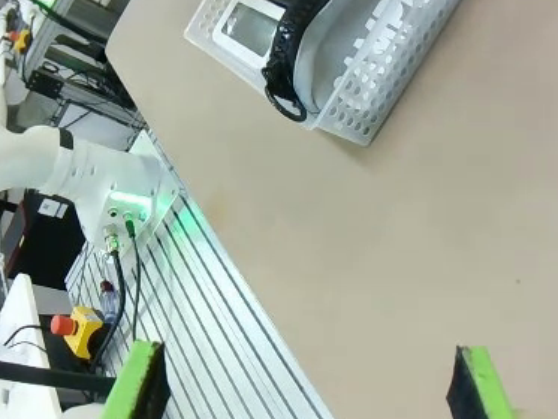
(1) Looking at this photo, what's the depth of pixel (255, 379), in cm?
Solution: 69.1
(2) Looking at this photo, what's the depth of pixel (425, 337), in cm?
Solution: 38.5
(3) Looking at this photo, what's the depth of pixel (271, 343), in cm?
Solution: 68.7
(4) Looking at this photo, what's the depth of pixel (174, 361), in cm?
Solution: 83.0
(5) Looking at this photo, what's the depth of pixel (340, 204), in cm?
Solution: 48.0
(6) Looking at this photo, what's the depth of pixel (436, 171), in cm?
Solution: 41.7
